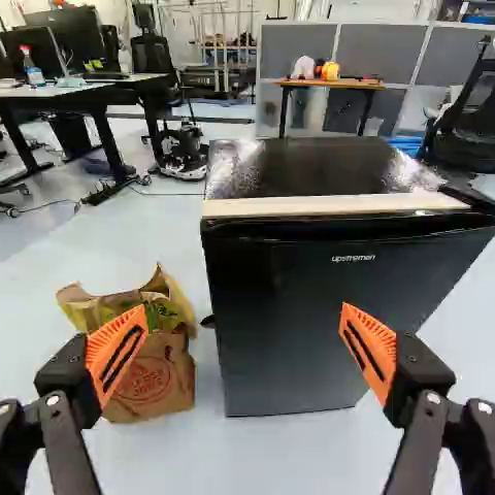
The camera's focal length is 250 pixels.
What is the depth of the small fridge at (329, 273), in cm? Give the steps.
Actual span ≈ 44.5 cm
Endpoints: (208, 280), (468, 267)
Span in the image = sqrt((468 - 208)^2 + (280 - 267)^2) = 260 px
Depth = focal length * actual span / span in the image = 250 * 44.5 / 260 = 42.8 cm
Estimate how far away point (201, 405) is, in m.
0.880
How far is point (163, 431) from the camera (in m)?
0.818
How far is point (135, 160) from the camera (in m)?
2.652
